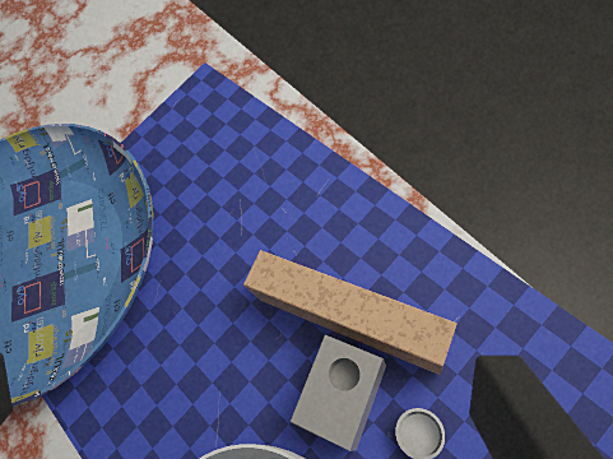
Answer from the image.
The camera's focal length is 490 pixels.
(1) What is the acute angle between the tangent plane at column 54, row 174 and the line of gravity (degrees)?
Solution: 68 degrees
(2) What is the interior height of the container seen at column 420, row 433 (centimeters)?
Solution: 1 cm
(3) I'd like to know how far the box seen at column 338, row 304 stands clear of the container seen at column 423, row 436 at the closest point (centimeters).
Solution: 3 cm
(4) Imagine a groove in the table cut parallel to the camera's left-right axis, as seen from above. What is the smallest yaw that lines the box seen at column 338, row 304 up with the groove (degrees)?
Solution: 24 degrees
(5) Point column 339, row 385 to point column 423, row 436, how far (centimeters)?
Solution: 6 cm
